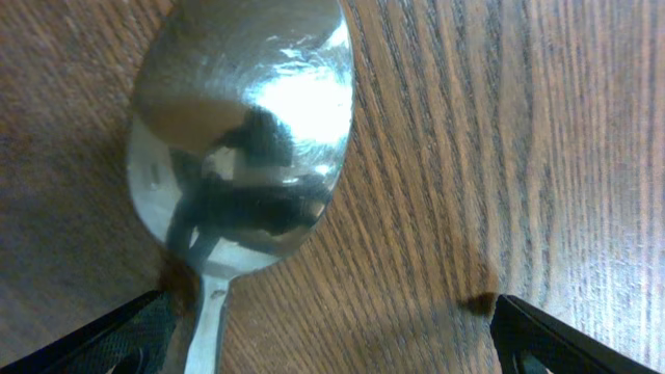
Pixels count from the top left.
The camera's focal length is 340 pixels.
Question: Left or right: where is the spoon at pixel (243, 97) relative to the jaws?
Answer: left

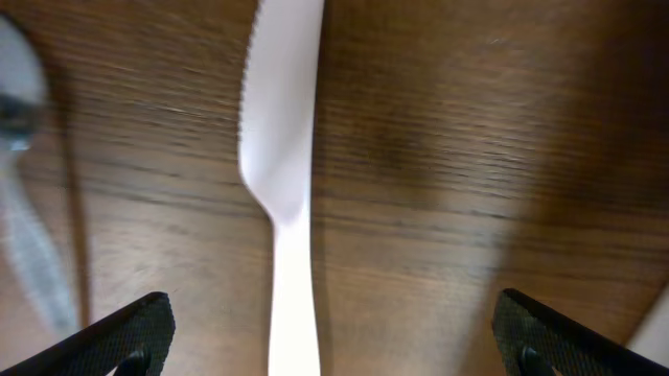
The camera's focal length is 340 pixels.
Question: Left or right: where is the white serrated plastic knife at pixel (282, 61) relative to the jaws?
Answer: left

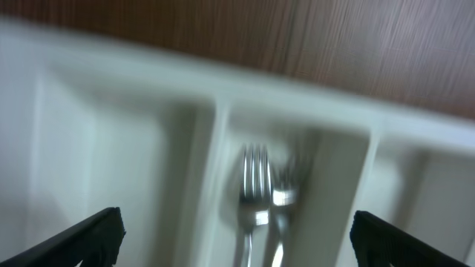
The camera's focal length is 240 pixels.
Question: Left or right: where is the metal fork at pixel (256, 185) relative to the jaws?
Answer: right

